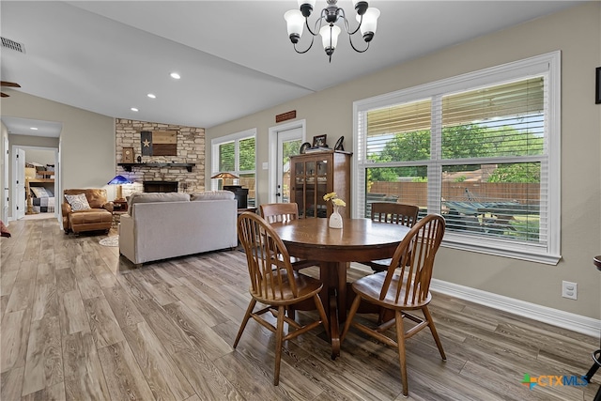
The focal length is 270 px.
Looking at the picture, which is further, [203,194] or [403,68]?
[203,194]

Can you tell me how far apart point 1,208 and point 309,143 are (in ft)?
24.0

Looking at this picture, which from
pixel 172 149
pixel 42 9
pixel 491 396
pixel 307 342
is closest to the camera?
pixel 491 396

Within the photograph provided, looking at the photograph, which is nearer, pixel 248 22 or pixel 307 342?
pixel 307 342

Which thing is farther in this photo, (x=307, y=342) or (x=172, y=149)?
(x=172, y=149)

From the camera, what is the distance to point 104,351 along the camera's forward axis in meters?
1.76

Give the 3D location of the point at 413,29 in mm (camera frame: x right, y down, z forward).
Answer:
(1026, -1550, 2484)

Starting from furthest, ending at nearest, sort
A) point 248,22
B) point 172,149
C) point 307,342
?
point 172,149 > point 248,22 > point 307,342

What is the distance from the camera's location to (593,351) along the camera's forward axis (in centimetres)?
182

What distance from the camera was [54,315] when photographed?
7.34 ft

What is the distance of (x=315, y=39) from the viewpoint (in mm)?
2768

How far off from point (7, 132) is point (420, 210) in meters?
10.0

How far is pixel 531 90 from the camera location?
2377 mm

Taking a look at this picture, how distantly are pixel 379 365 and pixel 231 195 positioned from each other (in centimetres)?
329

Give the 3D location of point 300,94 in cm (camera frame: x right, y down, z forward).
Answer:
(-1, -170, 439)

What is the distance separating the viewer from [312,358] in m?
1.73

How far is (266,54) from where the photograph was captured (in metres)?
3.06

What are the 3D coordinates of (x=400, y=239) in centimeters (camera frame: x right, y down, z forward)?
(63, 25, 173)

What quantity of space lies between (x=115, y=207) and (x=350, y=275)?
6.22 m

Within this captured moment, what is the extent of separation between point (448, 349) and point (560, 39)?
255cm

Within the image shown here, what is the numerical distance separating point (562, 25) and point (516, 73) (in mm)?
400

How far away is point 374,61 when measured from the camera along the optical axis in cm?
312

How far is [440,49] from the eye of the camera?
281 cm
